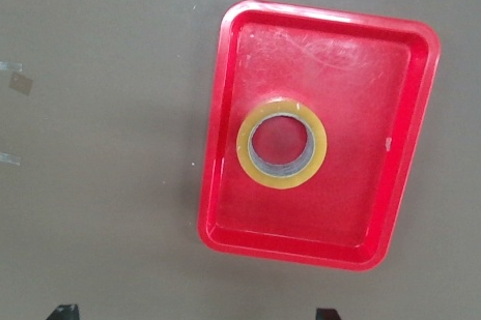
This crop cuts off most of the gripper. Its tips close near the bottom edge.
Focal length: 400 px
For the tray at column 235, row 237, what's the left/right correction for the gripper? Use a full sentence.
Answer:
The lateral shift required before the jaws line up with the tray at column 235, row 237 is 2.7 centimeters to the right.
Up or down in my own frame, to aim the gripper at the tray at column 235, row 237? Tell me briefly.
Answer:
It's down.
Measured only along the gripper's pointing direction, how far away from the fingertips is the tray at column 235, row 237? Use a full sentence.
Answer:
The tray at column 235, row 237 lies ahead of the gripper tips, along the gripper axis, by 40.1 centimeters.
